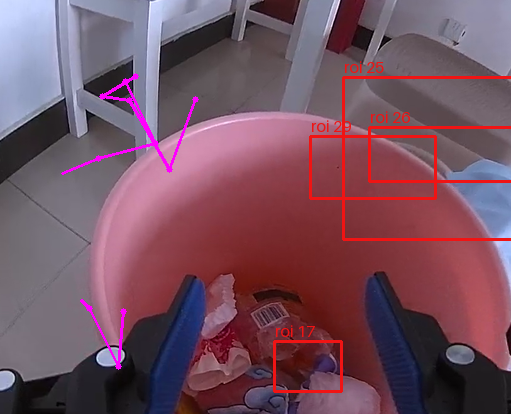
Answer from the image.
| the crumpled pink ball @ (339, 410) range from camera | 24.4 cm |
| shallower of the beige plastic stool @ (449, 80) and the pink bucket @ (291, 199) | the pink bucket |
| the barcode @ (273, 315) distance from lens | 29.7 cm |
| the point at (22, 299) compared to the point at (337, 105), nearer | the point at (22, 299) |
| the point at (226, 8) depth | 142.5 cm |
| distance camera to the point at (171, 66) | 129.9 cm |
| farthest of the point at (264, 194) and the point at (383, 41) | the point at (383, 41) |
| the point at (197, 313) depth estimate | 11.4 cm |
